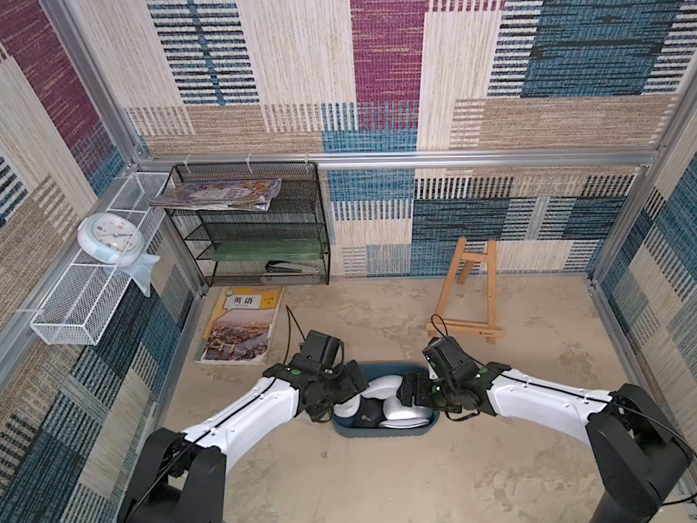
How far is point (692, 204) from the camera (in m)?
0.877
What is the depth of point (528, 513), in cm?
82.3
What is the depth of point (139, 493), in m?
0.449
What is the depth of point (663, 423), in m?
0.470
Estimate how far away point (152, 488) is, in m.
0.446
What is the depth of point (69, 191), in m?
0.759
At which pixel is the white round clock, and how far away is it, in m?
(115, 239), 0.764 m
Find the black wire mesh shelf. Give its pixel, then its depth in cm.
(273, 245), 113.2 cm
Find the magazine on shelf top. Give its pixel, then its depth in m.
(208, 195), 0.884 m
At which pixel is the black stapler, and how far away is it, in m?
(274, 265), 1.117 m
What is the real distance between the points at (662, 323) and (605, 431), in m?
0.671
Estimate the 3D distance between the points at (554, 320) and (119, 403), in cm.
106.8
